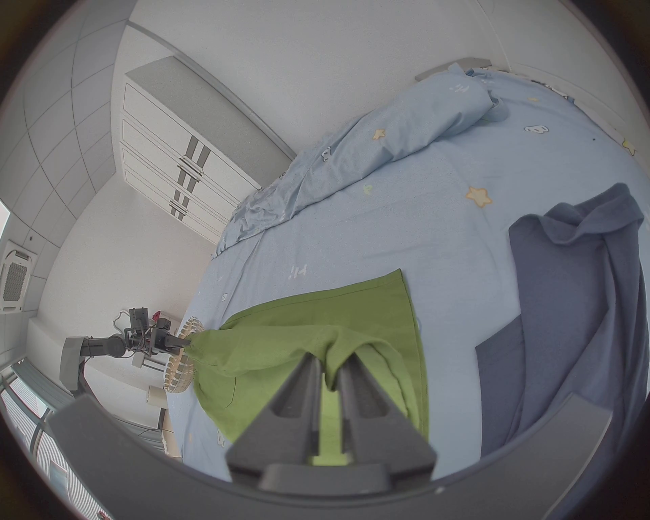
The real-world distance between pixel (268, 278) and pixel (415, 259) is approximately 0.34 m.
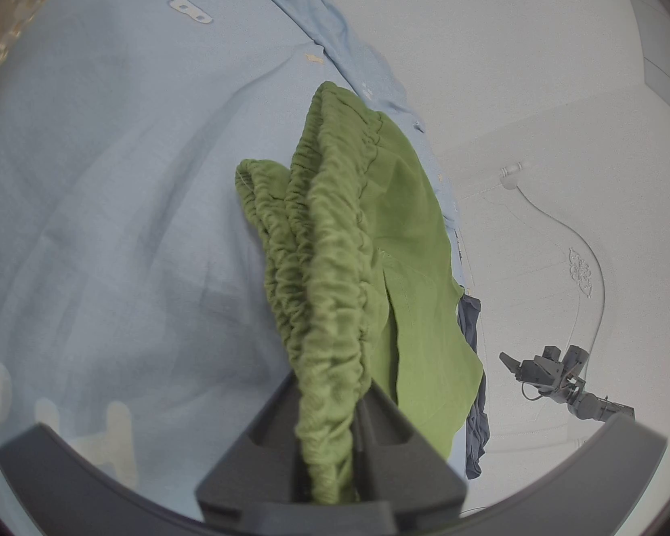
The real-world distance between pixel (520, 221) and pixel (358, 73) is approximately 1.05 m.
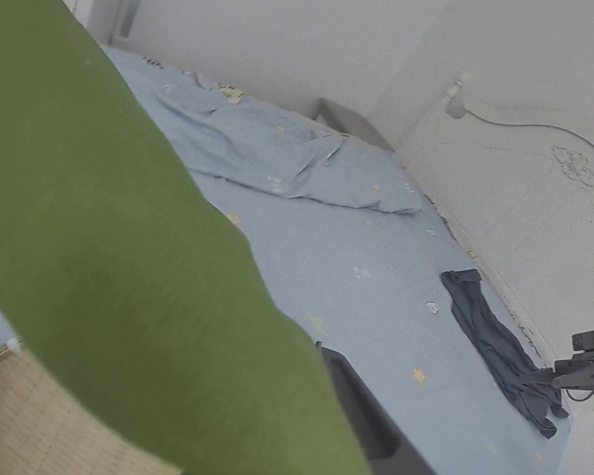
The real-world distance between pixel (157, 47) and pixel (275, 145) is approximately 1.05 m.
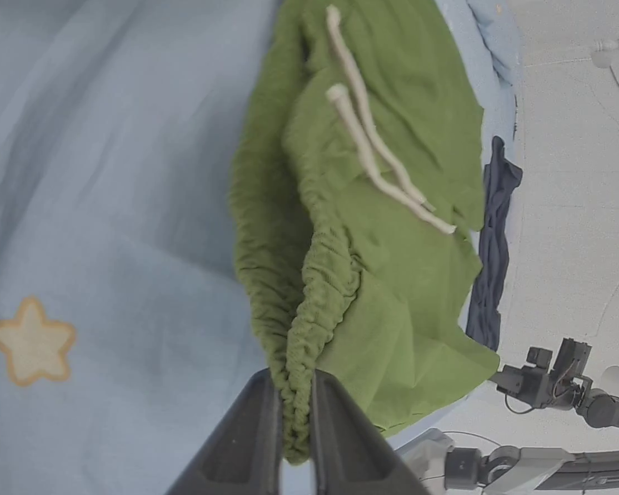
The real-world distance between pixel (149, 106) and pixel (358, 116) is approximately 0.12 m.
